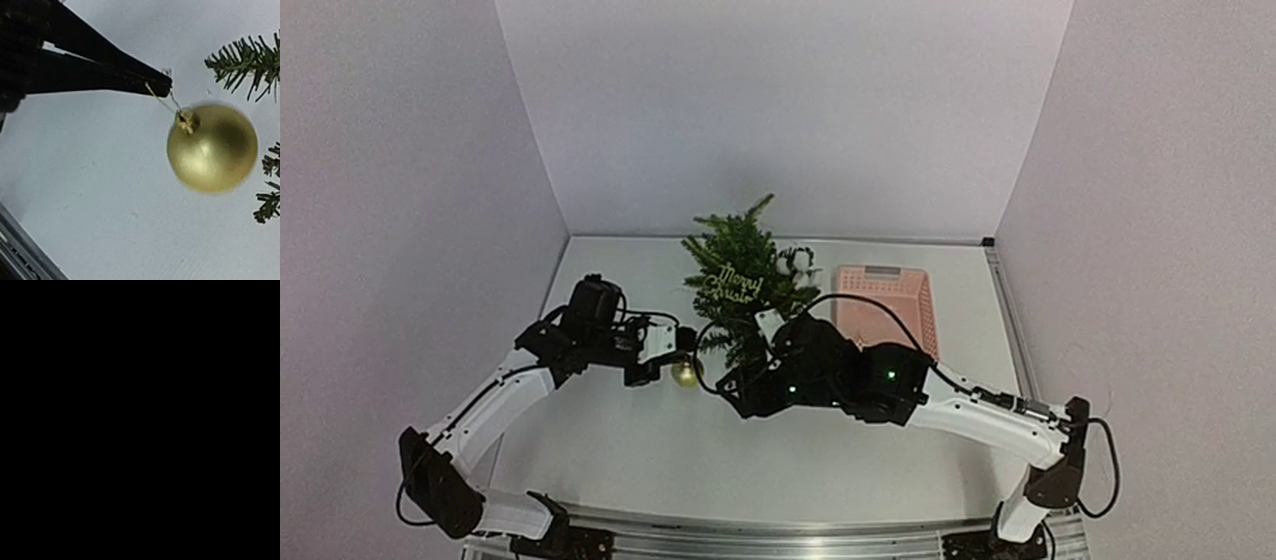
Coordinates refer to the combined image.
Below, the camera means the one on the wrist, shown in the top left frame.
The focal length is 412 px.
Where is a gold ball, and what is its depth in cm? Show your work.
Position in the image: (213, 147)
Endpoints: (167, 148), (257, 148)
Apparent span = 257 - 167 = 90 px
Physical span ≈ 5.4 cm
Depth = focal length · physical span / apparent span = 412 · 5.4 / 90 = 24.7 cm
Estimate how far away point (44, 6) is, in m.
0.108
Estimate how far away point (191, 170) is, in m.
0.236
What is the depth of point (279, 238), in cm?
37.2
